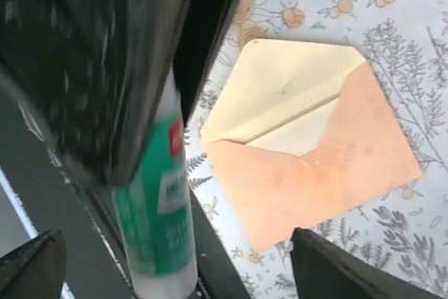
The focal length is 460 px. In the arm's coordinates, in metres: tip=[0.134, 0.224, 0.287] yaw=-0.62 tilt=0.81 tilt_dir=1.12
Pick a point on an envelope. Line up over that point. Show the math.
Envelope: at (304, 143)
Where the gripper would land: (177, 236)
Error right in the image: about 0.062 m
Error up in the image: about 0.028 m
Image right, in the arm's axes = (cos(yaw), sin(yaw)) = (cos(-0.62), sin(-0.62)) = (0.814, -0.581)
Image up, in the arm's axes = (-sin(yaw), cos(yaw)) = (0.581, 0.814)
Move = error right * image right + error up * image up = 0.062 * (0.814, -0.581) + 0.028 * (0.581, 0.814) = (0.067, -0.013) m
Target = tip + move = (0.134, 0.224) + (0.067, -0.013) = (0.201, 0.211) m
Distance to move = sqrt(0.067^2 + (-0.013)^2) = 0.068 m
Already lined up (within 0.02 m)? 0.068 >= 0.02, so no
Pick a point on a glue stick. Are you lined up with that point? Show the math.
Glue stick: at (151, 202)
Where the gripper would land: (177, 236)
Error right in the image: about 0.003 m
Error up in the image: about 0.017 m
Image right, in the arm's axes = (cos(yaw), sin(yaw)) = (cos(-0.62), sin(-0.62)) = (0.814, -0.581)
Image up, in the arm's axes = (-sin(yaw), cos(yaw)) = (0.581, 0.814)
Move = error right * image right + error up * image up = 0.003 * (0.814, -0.581) + 0.017 * (0.581, 0.814) = (0.012, 0.012) m
Target = tip + move = (0.134, 0.224) + (0.012, 0.012) = (0.146, 0.236) m
Distance to move = sqrt(0.012^2 + 0.012^2) = 0.017 m
Lined up (within 0.02 m)? 0.017 < 0.02, so yes
